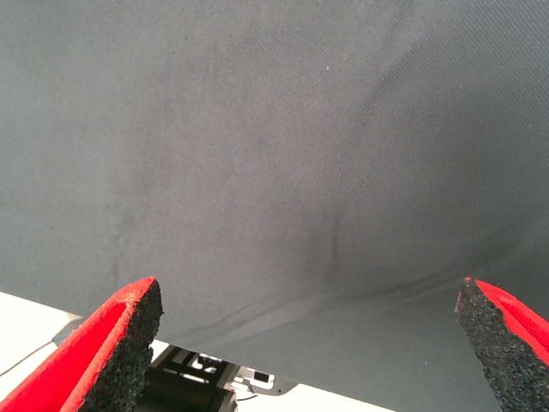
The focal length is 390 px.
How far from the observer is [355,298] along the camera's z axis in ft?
0.645

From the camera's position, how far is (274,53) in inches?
6.42

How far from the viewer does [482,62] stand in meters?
0.149

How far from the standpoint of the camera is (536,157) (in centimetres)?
15.7

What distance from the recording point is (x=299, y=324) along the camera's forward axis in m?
0.209

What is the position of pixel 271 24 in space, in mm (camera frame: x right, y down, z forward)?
(-1, -76, 159)

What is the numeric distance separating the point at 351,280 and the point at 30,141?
7.21 inches

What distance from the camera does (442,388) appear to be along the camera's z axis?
20.3cm

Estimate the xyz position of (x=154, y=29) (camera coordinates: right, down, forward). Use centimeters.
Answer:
(-5.3, -7.8, 16.9)

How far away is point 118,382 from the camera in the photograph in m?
0.071

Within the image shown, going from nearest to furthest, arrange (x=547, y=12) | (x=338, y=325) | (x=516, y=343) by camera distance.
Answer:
(x=516, y=343) < (x=547, y=12) < (x=338, y=325)

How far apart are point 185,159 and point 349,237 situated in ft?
0.290

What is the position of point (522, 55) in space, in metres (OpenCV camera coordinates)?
(0.096, -0.058, 0.145)

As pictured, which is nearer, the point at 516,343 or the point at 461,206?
the point at 516,343

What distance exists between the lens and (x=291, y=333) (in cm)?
21.2

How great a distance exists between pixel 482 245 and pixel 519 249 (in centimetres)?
1.6

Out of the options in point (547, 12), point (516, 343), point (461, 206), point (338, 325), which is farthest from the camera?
point (338, 325)

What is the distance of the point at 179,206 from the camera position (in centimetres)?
19.9

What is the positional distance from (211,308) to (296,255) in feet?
0.200

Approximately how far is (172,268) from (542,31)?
19.9 cm

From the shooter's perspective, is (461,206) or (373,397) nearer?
(461,206)

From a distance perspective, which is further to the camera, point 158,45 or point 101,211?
point 101,211

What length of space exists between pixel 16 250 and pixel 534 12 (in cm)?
28.7
